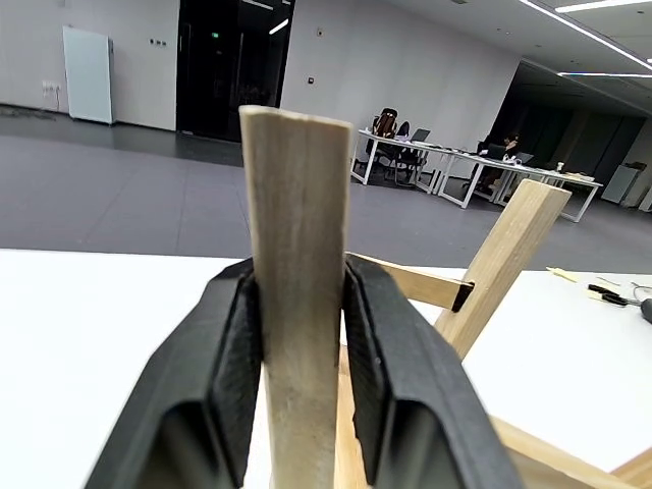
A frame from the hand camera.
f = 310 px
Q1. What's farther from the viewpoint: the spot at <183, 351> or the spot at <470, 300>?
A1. the spot at <470, 300>

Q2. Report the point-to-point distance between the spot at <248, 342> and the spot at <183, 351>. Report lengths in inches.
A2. roughly 0.6 in

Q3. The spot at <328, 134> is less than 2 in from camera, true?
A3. nope

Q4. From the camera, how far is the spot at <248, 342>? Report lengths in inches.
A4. roughly 2.9 in

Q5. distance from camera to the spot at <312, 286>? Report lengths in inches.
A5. roughly 3.1 in

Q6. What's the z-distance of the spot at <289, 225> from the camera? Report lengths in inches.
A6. roughly 2.9 in

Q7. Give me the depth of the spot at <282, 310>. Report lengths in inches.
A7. roughly 3.1 in

